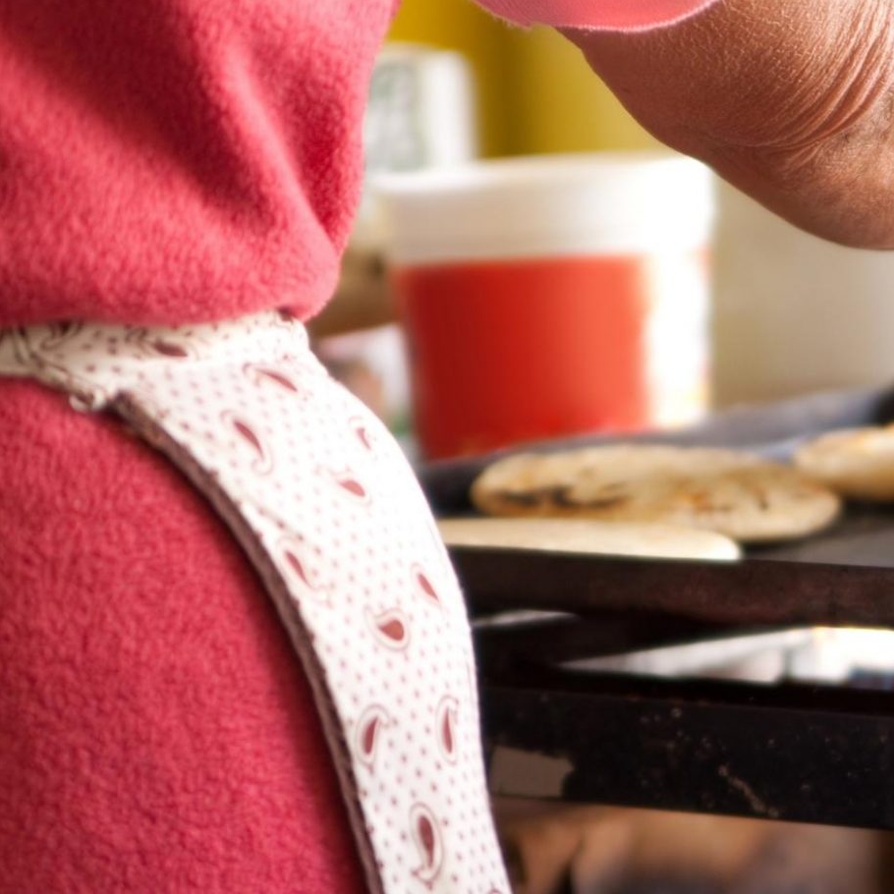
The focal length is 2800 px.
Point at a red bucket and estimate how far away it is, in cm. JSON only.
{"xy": [551, 296], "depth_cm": 154.9}
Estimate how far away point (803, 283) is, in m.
1.913
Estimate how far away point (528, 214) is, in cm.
152.9
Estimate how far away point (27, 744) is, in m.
0.741
